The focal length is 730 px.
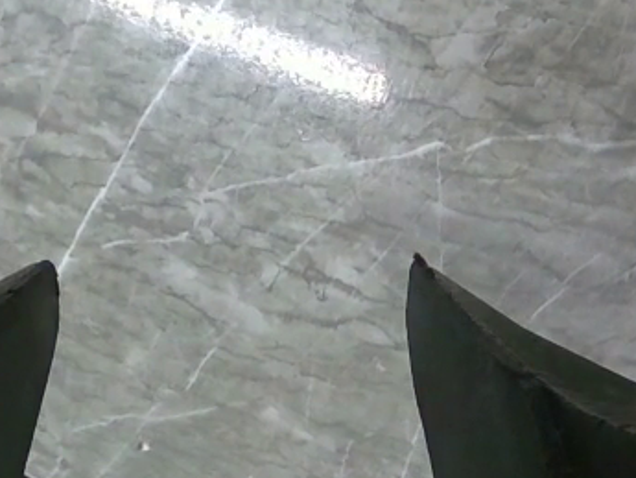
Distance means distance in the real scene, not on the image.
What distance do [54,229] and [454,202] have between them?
6.86 inches

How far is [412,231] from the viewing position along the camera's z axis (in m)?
0.24

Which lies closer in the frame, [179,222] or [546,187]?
[546,187]

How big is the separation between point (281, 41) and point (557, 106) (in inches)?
3.42

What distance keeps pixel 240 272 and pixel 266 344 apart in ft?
0.10

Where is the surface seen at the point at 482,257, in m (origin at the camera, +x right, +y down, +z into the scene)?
(0.051, 0.005, 0.236)

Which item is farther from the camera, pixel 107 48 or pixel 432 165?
pixel 107 48

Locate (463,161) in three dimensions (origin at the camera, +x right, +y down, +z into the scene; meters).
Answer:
(0.044, -0.024, 0.226)

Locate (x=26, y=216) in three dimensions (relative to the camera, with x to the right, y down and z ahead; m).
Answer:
(-0.129, -0.010, 0.311)

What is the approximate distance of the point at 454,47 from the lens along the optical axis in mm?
212

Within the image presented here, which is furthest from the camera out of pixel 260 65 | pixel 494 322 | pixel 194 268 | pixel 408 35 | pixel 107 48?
pixel 194 268

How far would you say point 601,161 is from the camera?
210 mm

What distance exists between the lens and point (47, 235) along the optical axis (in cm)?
31.0

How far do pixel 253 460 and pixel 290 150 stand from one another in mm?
143

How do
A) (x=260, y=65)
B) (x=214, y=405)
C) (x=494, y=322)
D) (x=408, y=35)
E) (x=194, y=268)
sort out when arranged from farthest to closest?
(x=214, y=405) > (x=194, y=268) > (x=260, y=65) > (x=408, y=35) > (x=494, y=322)

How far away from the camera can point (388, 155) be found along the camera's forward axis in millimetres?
234

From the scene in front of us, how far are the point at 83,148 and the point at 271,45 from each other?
9.6cm

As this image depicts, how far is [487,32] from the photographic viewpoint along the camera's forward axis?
0.679ft

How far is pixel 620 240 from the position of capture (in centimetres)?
21.7

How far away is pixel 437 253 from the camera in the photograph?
24.2 cm

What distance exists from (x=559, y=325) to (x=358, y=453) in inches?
3.86

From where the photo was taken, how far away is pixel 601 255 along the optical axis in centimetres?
22.1

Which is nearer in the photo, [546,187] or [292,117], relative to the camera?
[546,187]
